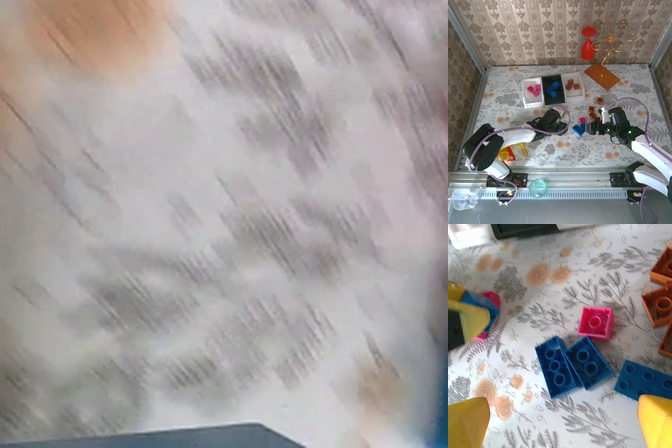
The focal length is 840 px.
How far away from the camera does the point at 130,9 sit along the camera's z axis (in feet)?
0.584

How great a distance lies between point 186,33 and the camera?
181 mm

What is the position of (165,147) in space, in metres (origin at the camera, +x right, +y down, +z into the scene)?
(-0.012, -0.016, 0.173)

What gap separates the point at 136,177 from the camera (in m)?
0.169

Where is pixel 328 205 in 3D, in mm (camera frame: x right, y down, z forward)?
(22, -4, 182)

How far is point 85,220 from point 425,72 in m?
0.089

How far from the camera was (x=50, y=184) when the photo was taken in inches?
6.43

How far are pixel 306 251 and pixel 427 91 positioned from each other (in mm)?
51

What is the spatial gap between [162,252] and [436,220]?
6.3 centimetres

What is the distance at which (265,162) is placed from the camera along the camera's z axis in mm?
180

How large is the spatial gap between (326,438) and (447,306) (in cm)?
4.0

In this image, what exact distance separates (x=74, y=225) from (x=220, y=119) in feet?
0.130

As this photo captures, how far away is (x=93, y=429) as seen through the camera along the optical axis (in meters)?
0.155

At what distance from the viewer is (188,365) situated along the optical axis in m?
0.164

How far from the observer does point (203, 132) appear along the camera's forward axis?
0.176 meters

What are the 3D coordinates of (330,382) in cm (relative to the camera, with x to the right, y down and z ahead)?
(2.1, 3.2, 17.2)

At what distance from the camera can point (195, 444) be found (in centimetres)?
9.7
